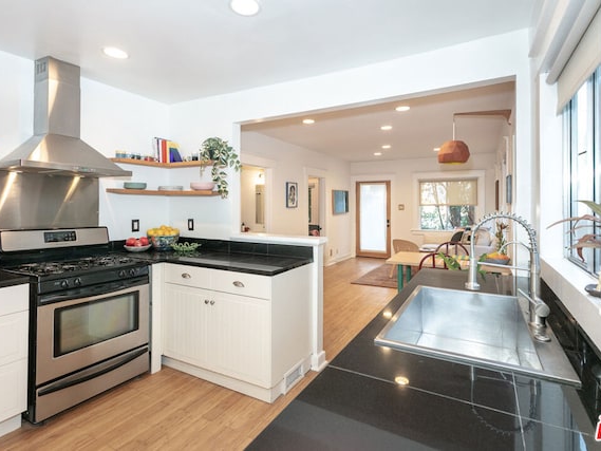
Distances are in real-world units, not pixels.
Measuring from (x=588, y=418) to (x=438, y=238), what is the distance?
7.10 meters

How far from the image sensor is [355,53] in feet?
7.57

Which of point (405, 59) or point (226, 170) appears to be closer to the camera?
point (405, 59)

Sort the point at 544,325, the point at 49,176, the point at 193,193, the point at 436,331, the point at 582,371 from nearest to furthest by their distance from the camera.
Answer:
the point at 582,371, the point at 544,325, the point at 436,331, the point at 49,176, the point at 193,193

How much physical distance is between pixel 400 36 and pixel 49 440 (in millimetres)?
3120

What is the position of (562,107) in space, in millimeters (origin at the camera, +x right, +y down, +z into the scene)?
(1231, -555, 1554)

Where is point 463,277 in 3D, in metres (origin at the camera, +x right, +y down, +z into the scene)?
(0.96, 0.30, 1.96)

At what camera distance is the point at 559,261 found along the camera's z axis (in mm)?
1543

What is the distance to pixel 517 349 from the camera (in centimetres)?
130

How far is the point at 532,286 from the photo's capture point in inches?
46.9

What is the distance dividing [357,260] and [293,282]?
572 cm

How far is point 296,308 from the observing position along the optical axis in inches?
99.0

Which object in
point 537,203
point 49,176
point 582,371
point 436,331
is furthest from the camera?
point 49,176

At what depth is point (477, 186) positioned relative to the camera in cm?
707

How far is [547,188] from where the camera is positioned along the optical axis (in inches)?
65.3

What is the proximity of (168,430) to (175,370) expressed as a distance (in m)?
0.74

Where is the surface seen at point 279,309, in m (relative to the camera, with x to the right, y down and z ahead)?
(-0.14, 0.58, 2.31)

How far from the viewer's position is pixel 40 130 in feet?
8.33

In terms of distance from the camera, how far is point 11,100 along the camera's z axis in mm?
2453

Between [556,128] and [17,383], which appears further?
[17,383]

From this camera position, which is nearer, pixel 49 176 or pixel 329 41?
pixel 329 41

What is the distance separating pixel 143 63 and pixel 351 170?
6.26 metres

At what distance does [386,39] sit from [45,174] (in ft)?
8.61
